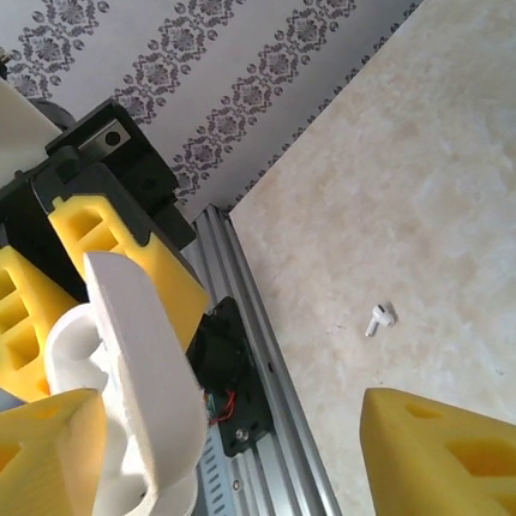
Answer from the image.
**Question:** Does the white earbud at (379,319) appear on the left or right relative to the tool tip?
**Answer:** Right, that's it.

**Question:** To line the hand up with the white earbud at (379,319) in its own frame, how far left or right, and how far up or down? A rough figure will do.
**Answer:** Go 0.14 m to the right and 0.19 m down.

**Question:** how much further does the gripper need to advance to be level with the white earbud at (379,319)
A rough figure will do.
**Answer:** I'd say 0.29 m.

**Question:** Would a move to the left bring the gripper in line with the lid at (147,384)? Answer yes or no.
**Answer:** yes

